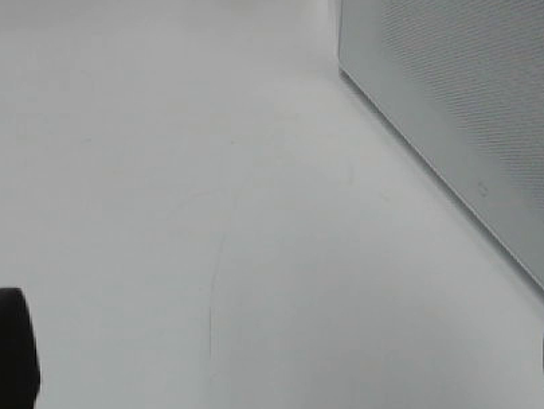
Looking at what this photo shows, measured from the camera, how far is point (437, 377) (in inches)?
15.15

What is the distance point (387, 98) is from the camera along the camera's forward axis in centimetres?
48.9

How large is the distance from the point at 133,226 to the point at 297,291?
12.3 centimetres

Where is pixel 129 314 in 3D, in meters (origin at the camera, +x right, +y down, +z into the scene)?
(-0.088, 0.067, 0.415)

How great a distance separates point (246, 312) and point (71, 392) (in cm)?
10.8

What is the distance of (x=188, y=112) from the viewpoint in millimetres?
526

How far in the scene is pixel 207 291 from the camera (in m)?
0.424

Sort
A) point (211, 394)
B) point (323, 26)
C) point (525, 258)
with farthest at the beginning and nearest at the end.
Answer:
1. point (323, 26)
2. point (525, 258)
3. point (211, 394)

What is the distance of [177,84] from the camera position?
54.8 centimetres

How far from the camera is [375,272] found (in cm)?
42.9

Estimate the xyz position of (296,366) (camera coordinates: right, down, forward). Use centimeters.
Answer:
(1.4, 9.4, 39.1)

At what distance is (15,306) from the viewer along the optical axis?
0.116 metres

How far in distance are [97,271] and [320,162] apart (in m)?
0.175

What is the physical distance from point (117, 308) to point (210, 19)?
0.300 meters

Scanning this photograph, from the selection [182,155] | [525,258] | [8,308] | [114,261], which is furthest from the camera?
[182,155]

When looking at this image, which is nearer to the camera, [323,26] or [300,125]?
[300,125]

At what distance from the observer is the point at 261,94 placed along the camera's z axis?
0.538 meters

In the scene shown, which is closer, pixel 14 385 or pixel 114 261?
pixel 14 385

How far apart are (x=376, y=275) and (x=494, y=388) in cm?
9.7

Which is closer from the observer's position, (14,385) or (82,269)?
(14,385)

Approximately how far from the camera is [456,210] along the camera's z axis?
18.09 inches

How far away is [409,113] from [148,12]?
27.8cm

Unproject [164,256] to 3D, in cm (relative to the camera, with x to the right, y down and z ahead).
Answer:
(-7.1, 3.4, 44.2)
